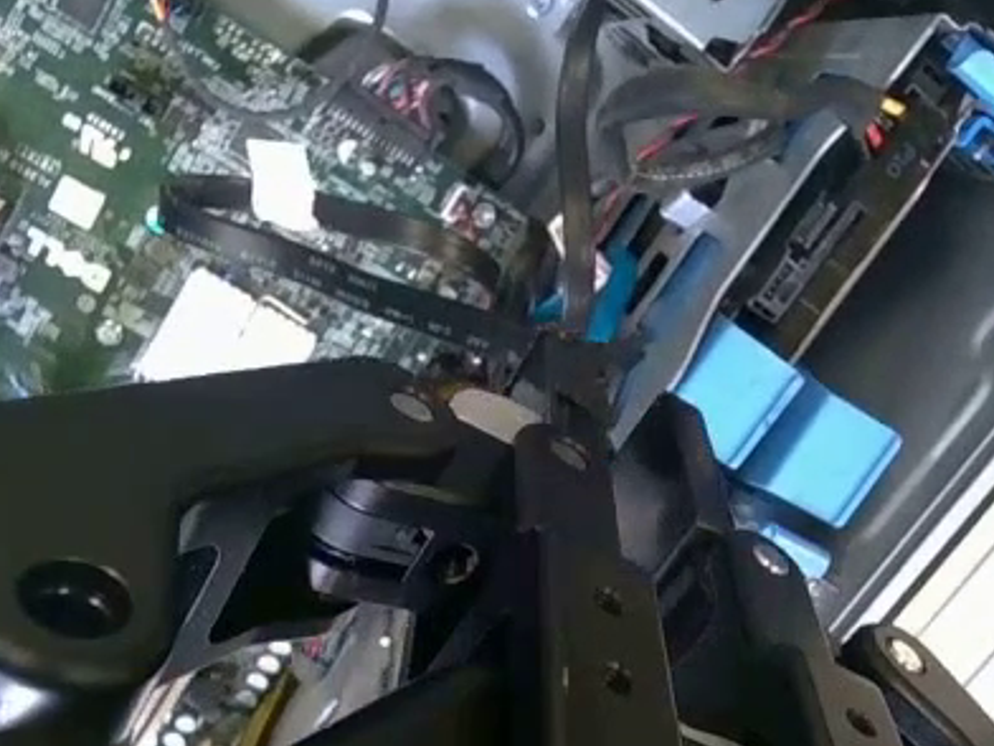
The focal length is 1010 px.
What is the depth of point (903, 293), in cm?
28.7
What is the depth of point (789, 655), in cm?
10.0
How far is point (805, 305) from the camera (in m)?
0.22
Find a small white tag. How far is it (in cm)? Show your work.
Pixel: (285, 186)
Endpoints: (253, 188), (313, 183)
Apparent size = √((313 - 253)² + (188 - 183)²) = 60 px
Real size ≈ 1.3 cm
Distance = focal length × real size / apparent size = 1010 × 1.3 / 60 = 21.9 cm
